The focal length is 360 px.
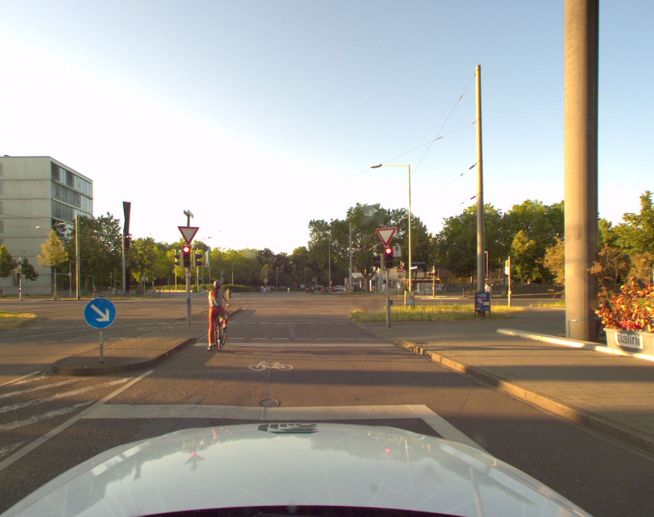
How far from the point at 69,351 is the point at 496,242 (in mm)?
64132

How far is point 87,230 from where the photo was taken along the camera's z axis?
58.1 metres

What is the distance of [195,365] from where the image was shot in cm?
688

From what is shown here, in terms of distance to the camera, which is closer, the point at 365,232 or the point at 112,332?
the point at 112,332

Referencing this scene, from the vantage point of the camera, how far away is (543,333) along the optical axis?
11916 mm

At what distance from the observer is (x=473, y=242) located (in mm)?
62901

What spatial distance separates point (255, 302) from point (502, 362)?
26173 millimetres

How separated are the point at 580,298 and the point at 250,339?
8906 mm

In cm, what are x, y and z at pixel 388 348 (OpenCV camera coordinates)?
(153, 234, 952)

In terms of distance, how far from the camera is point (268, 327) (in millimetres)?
14187

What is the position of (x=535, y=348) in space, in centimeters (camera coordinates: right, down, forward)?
(462, 205, 867)

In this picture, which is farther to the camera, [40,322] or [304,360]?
[40,322]

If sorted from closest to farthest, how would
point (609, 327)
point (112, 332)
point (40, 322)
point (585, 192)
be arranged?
point (609, 327), point (585, 192), point (112, 332), point (40, 322)

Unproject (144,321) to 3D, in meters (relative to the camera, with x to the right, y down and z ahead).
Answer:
(-8.70, 2.93, 15.96)

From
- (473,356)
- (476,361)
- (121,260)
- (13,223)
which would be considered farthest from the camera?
(13,223)

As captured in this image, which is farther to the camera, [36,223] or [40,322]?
[36,223]

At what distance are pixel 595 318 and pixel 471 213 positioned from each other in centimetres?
6644

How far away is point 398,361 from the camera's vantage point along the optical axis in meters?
7.74

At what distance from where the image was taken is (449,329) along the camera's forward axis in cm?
1305

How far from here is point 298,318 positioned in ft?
57.6

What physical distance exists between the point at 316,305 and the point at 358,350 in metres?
18.7

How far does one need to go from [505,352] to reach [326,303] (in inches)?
876

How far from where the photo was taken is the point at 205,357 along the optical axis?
766cm
